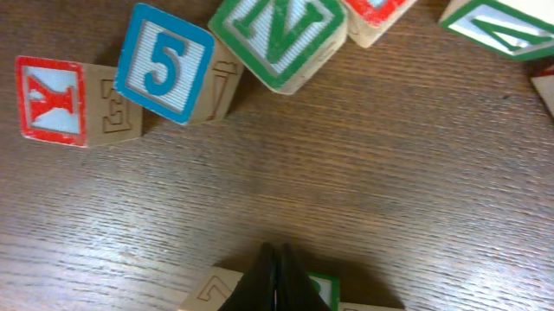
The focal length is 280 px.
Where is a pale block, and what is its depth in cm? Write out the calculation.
Location: (179, 72)
Edge pixels: (124, 47), (233, 95)
Apparent size = sqrt((233 - 124)^2 + (95 - 47)^2) = 119 px
Real size: about 4.1 cm
Depth = focal length * real size / apparent size = 280 * 4.1 / 119 = 9.6 cm
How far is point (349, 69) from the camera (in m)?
0.108
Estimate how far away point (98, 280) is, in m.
0.154
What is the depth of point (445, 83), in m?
0.102
